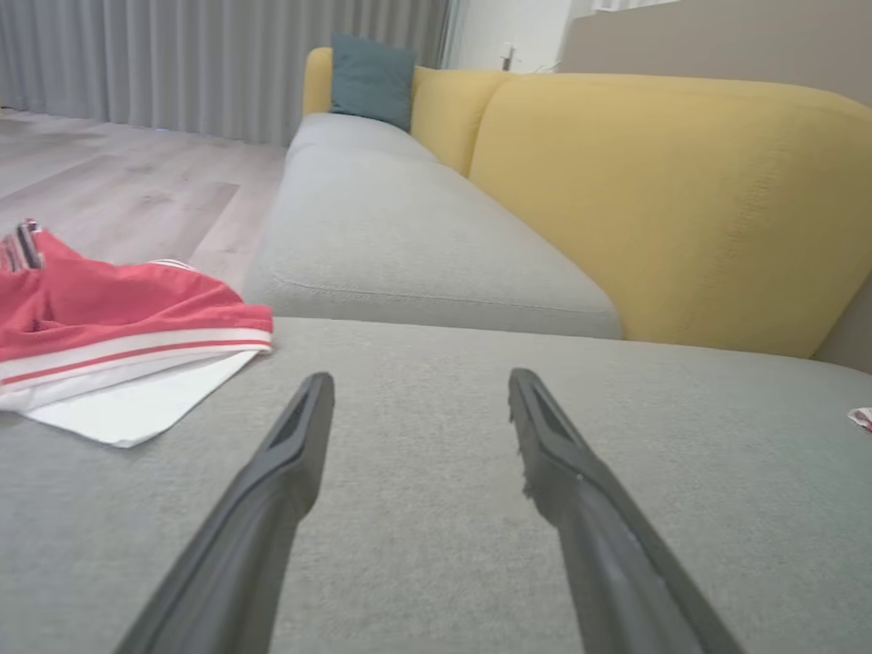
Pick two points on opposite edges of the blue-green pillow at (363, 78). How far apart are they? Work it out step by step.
Actual span ~ 42.9 cm
Edges: (333, 71), (410, 91)
Apparent span = sqrt((410 - 333)**2 + (91 - 71)**2) = 80 px
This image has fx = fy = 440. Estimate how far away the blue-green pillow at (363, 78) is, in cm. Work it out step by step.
Distance from the camera = focal length * actual span / apparent span = 440 * 42.9 / 80 = 235.9 cm
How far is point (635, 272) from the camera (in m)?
0.710
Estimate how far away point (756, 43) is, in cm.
86.1
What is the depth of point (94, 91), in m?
2.905
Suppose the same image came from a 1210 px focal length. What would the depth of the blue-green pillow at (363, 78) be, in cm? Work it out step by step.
Distance from the camera = focal length * actual span / apparent span = 1210 * 42.9 / 80 = 648.9 cm
